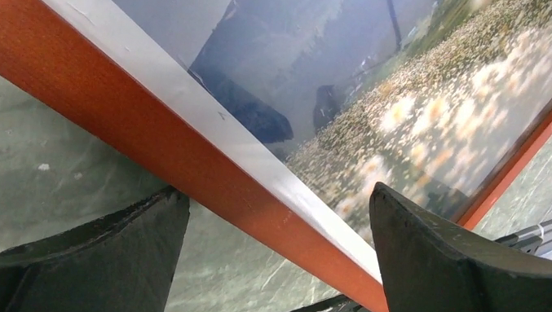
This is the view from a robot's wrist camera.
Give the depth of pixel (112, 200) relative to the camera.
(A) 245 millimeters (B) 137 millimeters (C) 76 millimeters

B

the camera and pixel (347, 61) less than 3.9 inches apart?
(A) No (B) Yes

A

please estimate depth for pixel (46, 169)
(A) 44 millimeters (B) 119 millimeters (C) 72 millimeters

B

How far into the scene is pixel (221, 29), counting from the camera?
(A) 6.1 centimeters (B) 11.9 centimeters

B

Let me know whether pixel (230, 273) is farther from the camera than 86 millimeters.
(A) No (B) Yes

B

